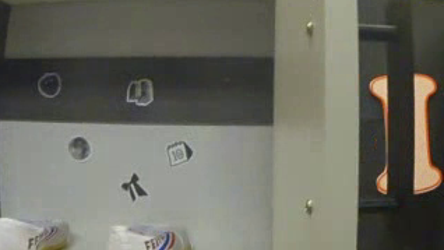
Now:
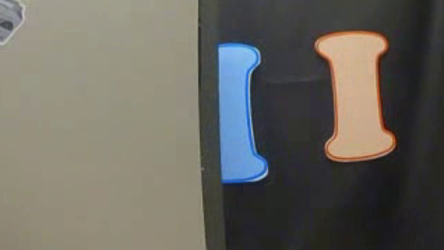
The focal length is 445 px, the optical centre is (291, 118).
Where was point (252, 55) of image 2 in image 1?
hidden
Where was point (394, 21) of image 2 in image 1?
[442, 63]
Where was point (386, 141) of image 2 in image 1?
[433, 177]
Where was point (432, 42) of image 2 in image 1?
out of view
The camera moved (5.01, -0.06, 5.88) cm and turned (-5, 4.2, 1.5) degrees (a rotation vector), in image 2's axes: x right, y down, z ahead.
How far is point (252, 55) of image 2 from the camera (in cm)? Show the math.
In image 1: hidden, so can't triangulate
Depth: about 92.5 cm
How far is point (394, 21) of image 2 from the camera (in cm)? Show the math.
In image 1: (442, 63)
Lens distortion: too large to triangulate
Depth: about 98.2 cm
